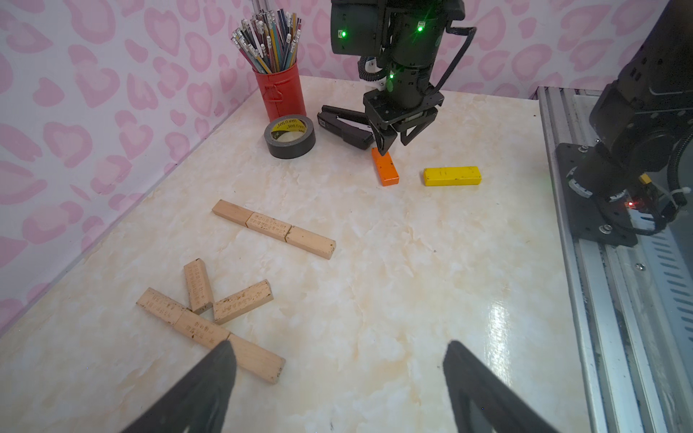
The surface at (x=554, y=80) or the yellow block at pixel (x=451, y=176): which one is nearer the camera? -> yellow block at pixel (x=451, y=176)
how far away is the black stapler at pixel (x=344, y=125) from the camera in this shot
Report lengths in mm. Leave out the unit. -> 492
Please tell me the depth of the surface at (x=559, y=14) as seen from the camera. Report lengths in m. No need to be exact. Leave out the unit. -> 0.47
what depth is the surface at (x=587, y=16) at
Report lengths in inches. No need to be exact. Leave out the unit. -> 18
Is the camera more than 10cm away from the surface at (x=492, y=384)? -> No
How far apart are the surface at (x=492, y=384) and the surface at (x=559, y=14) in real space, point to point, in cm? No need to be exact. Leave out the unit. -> 69
